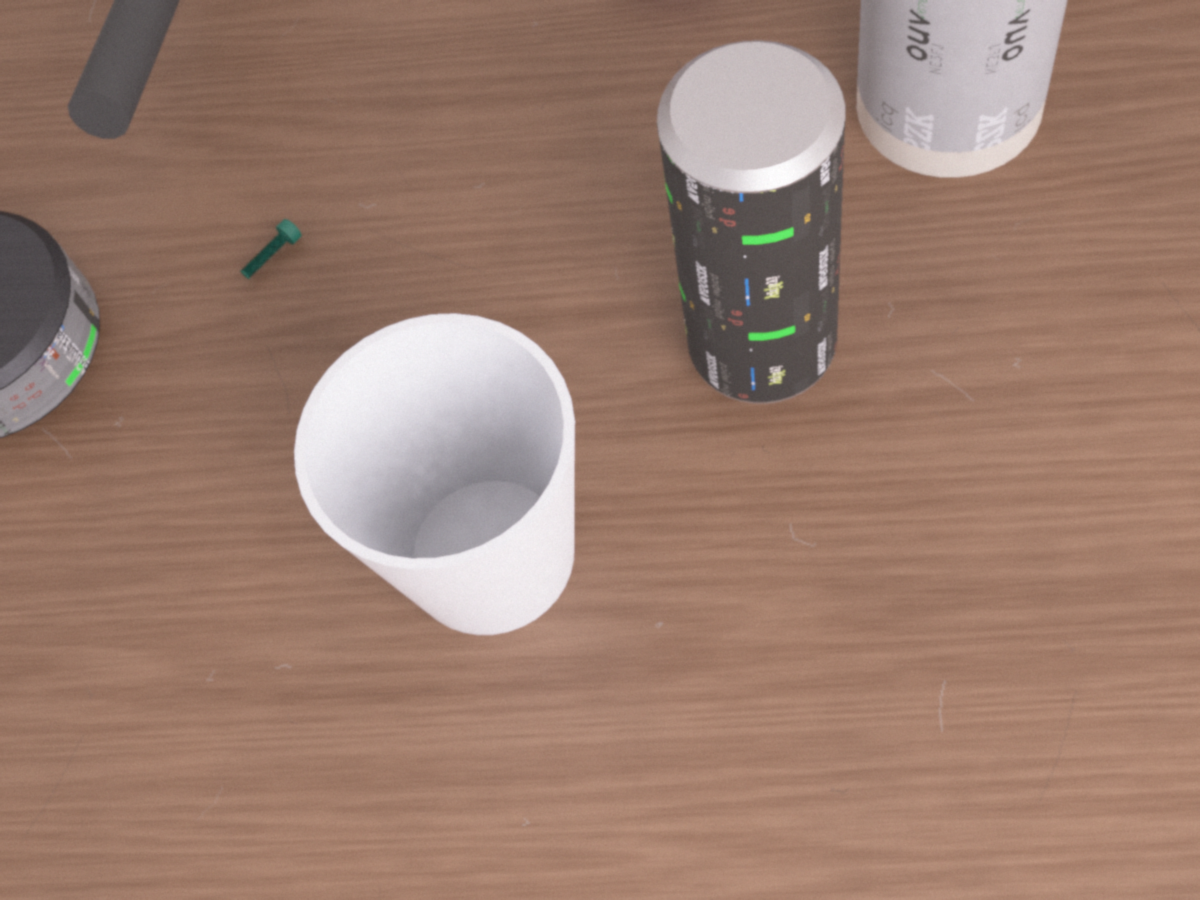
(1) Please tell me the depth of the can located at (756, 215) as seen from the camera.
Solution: 436 mm.
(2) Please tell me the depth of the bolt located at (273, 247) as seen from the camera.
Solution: 590 mm.
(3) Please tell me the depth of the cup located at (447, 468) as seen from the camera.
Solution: 526 mm.
